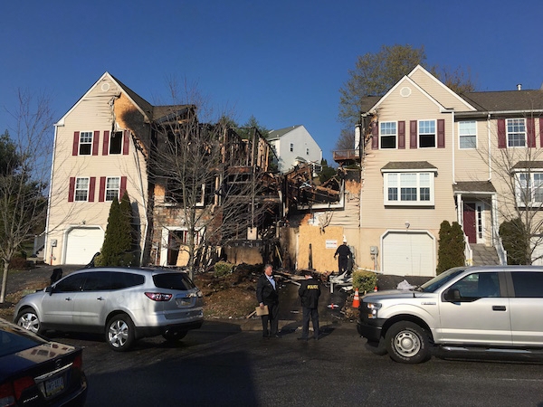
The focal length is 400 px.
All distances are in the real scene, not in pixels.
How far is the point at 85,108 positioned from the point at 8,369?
947 inches

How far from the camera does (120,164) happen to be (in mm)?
23453

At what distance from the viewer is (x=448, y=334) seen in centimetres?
708

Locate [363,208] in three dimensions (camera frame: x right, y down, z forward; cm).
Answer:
(482, 26, 2109)

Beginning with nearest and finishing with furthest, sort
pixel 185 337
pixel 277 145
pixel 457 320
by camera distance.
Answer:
pixel 457 320, pixel 185 337, pixel 277 145

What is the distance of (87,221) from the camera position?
23.5 m

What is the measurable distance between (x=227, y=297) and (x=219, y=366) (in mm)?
7407

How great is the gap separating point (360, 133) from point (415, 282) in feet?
30.8

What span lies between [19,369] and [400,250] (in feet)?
62.9

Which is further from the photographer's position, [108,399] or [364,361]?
[364,361]

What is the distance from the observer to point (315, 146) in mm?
58469

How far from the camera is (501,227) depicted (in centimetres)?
1808

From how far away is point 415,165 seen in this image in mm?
20359

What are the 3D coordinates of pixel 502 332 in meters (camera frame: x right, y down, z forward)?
(3.98, 2.22, 6.91)

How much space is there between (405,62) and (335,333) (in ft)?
105

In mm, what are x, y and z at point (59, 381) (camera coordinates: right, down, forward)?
(-2053, 1721, 3889)

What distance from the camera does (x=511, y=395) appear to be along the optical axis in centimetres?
544

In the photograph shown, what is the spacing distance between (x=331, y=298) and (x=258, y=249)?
19.2 ft

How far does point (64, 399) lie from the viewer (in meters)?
3.88

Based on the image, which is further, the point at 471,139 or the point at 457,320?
the point at 471,139

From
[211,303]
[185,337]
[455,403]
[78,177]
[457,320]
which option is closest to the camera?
[455,403]

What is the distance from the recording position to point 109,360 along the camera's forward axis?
7336 millimetres

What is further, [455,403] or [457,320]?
[457,320]
